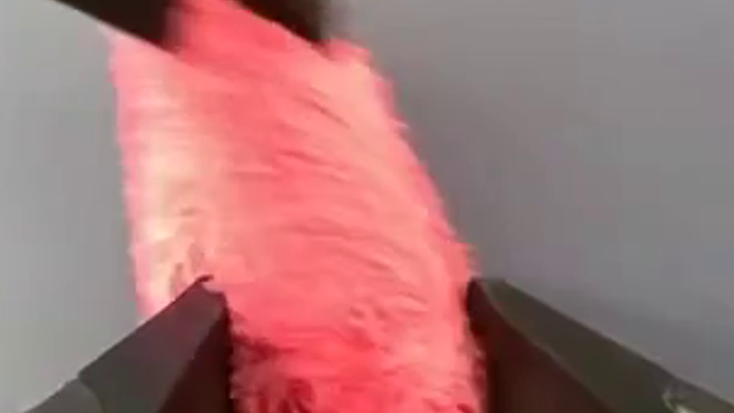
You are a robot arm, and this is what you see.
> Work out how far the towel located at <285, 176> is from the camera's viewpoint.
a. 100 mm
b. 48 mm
a.
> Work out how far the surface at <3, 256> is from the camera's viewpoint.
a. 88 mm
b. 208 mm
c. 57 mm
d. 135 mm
d.
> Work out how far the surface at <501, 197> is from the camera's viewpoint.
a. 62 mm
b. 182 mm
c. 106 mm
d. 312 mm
c.
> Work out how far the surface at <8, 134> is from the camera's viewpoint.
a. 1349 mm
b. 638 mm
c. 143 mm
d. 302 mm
c.
